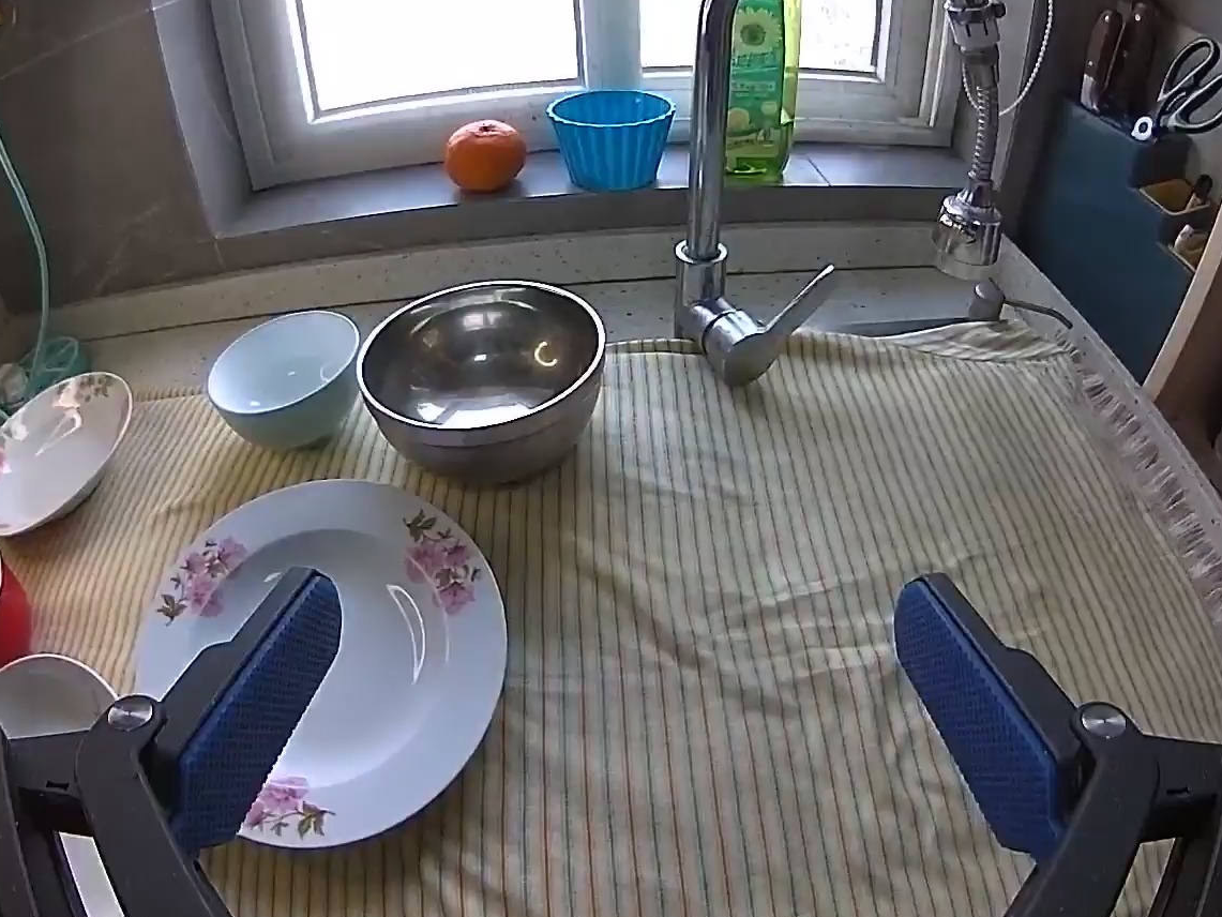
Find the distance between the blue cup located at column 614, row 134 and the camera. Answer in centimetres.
Approximately 51.7 cm.
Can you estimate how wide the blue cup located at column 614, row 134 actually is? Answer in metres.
Maybe 0.092 m.
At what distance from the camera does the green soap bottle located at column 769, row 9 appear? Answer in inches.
Somewhere near 18.6 in.
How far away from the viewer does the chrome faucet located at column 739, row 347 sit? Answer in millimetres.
About 418 mm.
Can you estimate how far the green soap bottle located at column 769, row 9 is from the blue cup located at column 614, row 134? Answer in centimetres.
My estimate is 17.0 cm.
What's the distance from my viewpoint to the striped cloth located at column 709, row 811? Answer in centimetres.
Looks like 23.9 cm.
